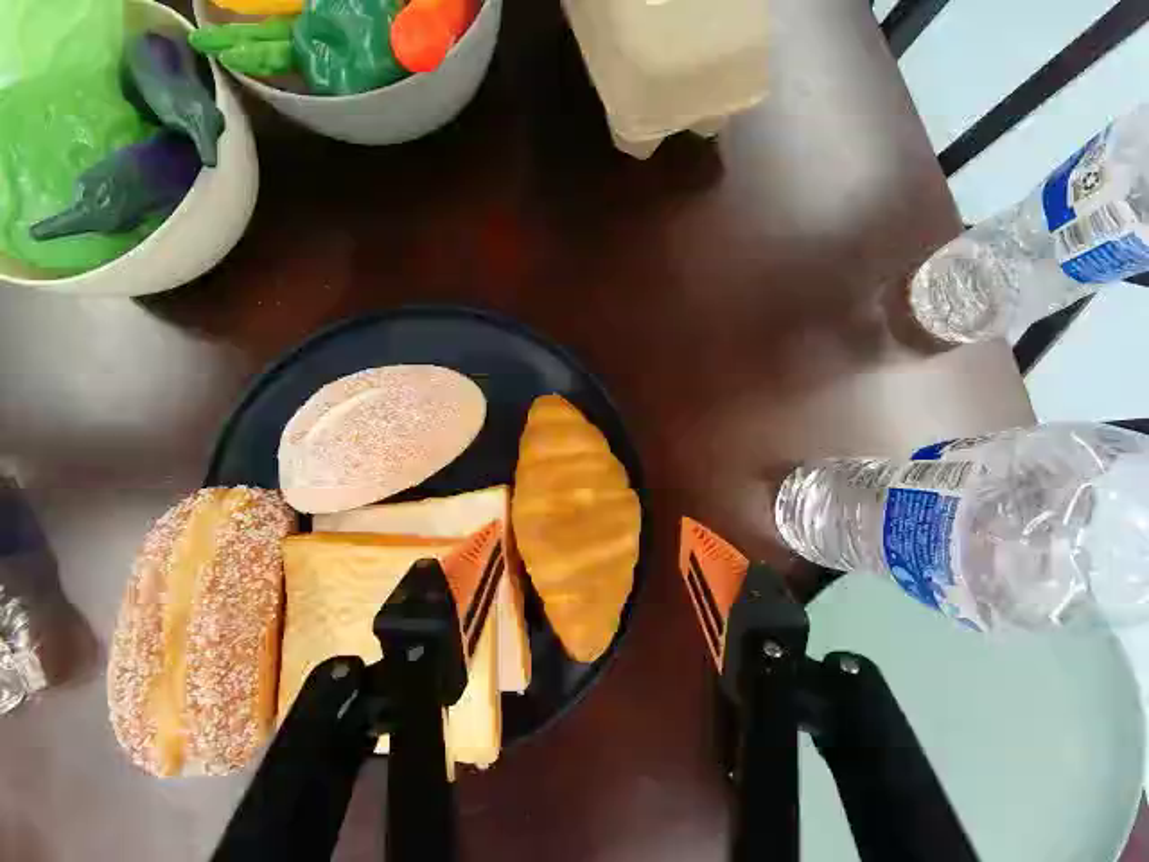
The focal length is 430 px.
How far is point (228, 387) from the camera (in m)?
0.258
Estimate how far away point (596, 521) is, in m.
0.212
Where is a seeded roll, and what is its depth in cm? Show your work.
Location: (381, 437)
Endpoints: (279, 473), (479, 390)
Size in the image = sqrt((479 - 279)^2 + (473 - 390)^2) = 217 px
Physical size: about 10.5 cm
Distance from the camera = focal length * physical size / size in the image = 430 * 10.5 / 217 = 20.8 cm
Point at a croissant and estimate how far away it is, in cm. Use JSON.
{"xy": [577, 527], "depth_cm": 21.1}
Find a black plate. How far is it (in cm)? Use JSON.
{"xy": [464, 333], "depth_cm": 25.3}
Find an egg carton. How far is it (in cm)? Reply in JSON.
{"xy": [674, 65], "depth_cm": 21.2}
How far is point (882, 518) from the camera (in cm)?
17.0
